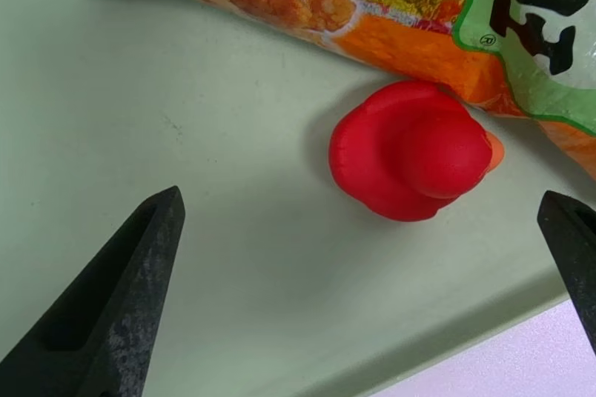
Prompt: open gripper how much for the red toy?
Response: That'd be about 44 millimeters.

Prompt: Is the tray or the red toy the nearer one?
Response: The red toy is nearer.

